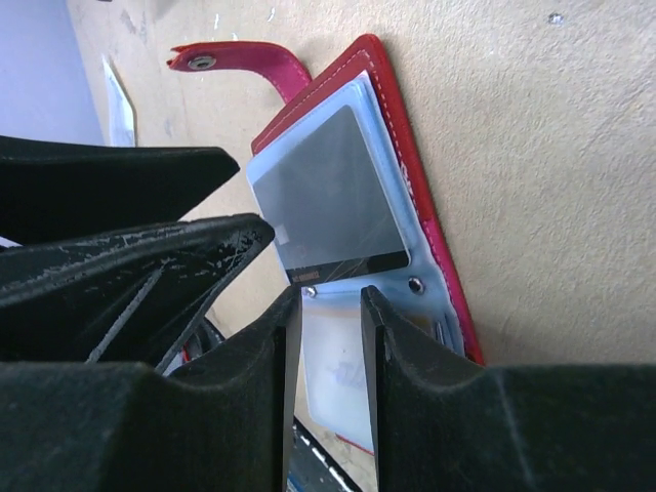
To reach the red cover seen at 365,55, the hand has to go right.
The red cover seen at 365,55 lies ahead of the gripper tips, along the gripper axis, by 3.8 cm.
The wallet lies ahead of the gripper tips, along the gripper axis, by 2.9 cm.
